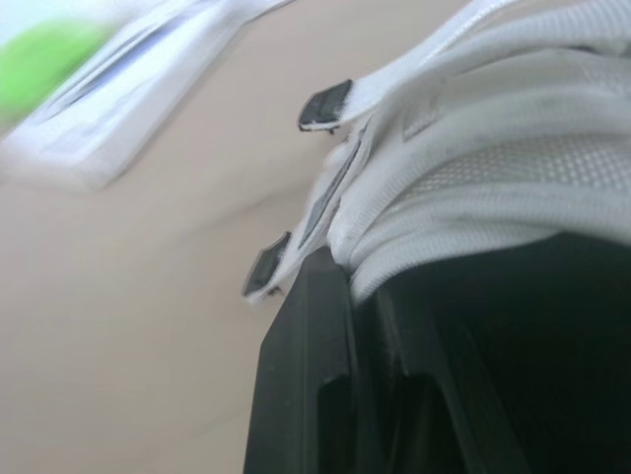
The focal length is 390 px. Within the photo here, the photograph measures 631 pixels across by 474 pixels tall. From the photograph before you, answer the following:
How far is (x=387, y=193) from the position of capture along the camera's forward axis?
6.9 cm

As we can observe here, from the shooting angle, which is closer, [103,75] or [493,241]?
[493,241]

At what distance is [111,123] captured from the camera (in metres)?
0.263

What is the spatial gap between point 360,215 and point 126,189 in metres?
0.230

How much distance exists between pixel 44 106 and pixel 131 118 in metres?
0.109

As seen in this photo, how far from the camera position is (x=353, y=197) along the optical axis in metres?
0.075

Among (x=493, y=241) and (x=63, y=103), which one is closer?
(x=493, y=241)

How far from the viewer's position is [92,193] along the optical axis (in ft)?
0.874

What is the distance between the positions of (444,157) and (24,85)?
1.259ft

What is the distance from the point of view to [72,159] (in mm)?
264

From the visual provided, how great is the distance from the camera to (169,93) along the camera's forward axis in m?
0.279

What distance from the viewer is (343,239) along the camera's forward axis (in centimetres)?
7.6

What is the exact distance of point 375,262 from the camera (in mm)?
68

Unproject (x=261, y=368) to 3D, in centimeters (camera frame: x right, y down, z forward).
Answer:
(-0.9, 2.1, 6.3)

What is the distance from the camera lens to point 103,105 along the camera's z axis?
0.930ft

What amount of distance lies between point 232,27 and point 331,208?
31.6 cm

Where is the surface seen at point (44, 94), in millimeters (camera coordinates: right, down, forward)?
(-226, -117, 322)

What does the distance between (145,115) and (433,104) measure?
25.0cm

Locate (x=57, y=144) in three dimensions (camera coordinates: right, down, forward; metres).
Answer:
(-0.182, -0.064, 0.272)

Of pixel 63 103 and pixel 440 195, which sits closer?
pixel 440 195

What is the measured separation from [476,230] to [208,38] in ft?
1.049
